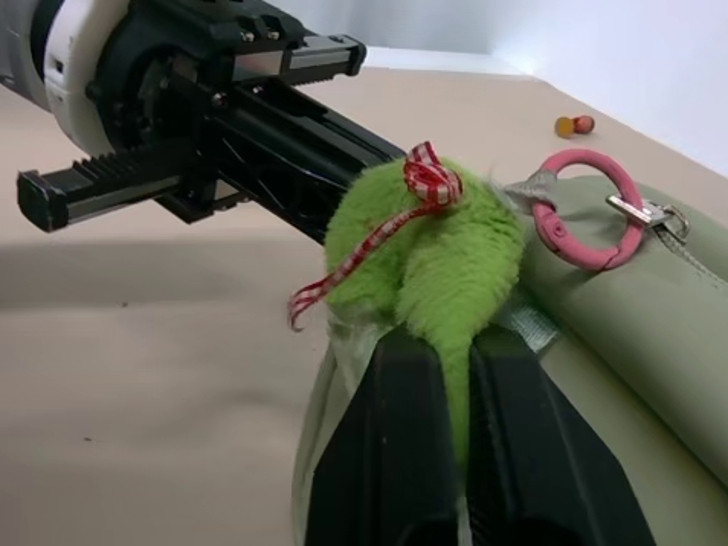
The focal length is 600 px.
what is distance of pixel (594,360) to the camera
Measure in centimeters. Use a full sentence.
Answer: From the viewpoint of this photo, pixel (594,360) is 10.6 cm away.
For this image, determine the depth of pixel (711,458). Measure in centimeters. Use a full sentence.
Answer: From the viewpoint of this photo, pixel (711,458) is 8.8 cm away.
When you look at this picture and think about how far things are from the camera, which would you say is nearer, pixel (457,197) or pixel (156,98)? Use a full sentence.
Answer: Of pixel (457,197) and pixel (156,98), the camera is closer to pixel (457,197).
What is the depth value of pixel (74,34)? Measure in centimeters. Use a full sentence.
Answer: Seen from the camera, pixel (74,34) lies at a depth of 15.8 cm.
Compared with pixel (103,78), is pixel (644,314) closer to the camera? Answer yes or no.
Answer: Yes.
